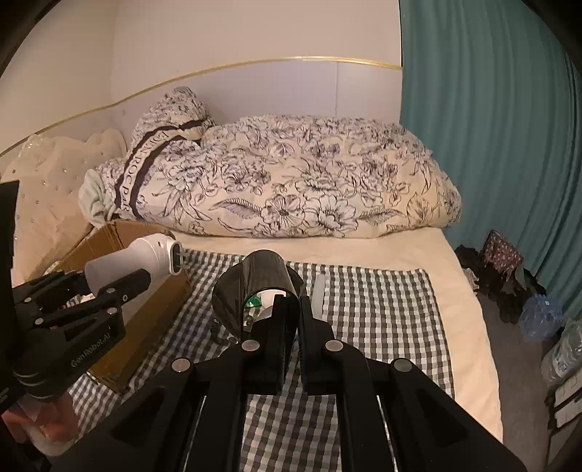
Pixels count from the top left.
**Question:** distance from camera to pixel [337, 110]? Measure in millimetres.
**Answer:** 999 mm

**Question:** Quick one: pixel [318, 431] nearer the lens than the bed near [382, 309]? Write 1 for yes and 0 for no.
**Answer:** 1

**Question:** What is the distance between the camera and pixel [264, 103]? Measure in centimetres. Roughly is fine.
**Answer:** 105 cm

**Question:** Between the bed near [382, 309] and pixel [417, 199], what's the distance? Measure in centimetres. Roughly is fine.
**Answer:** 34 cm

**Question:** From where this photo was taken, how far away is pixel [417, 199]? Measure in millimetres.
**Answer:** 534 mm

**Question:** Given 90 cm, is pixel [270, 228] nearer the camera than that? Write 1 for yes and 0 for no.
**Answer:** 1

